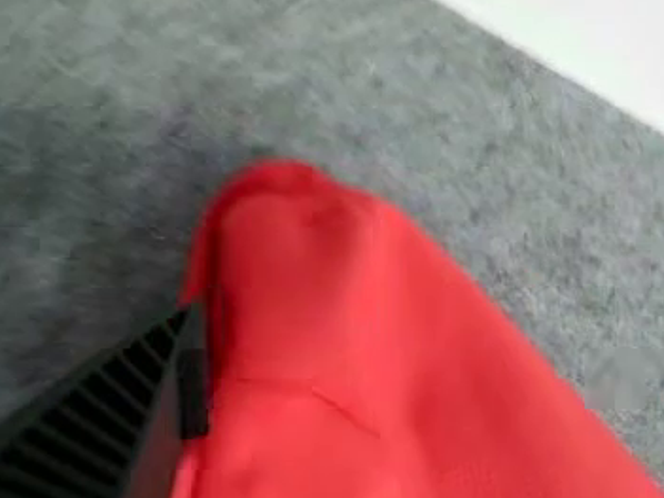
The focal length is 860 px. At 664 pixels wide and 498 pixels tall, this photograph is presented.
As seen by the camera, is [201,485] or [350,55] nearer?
[201,485]

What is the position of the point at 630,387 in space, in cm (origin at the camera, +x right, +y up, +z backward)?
(6.7, -3.1, -20.7)

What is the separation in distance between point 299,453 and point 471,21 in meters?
0.12

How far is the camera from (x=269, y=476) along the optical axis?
150 mm

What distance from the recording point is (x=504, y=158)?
0.687 ft

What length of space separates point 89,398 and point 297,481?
0.180 feet

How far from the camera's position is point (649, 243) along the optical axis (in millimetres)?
219

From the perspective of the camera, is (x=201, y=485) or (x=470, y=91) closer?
(x=201, y=485)

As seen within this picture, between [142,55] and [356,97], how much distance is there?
51 millimetres

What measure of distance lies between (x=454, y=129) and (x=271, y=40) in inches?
1.90

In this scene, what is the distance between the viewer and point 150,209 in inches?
7.10

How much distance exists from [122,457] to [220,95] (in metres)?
0.11

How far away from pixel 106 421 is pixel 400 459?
7.2cm

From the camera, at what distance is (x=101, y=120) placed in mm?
182

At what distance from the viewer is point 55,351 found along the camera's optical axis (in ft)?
0.55

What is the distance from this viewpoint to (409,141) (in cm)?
20.2

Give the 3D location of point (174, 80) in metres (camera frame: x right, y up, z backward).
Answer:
(-0.035, 0.038, -0.189)

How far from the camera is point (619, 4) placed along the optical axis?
0.786 ft

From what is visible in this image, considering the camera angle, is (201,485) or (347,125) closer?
(201,485)

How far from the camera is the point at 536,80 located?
219 mm

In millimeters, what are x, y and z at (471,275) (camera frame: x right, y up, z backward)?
(31, -6, -199)
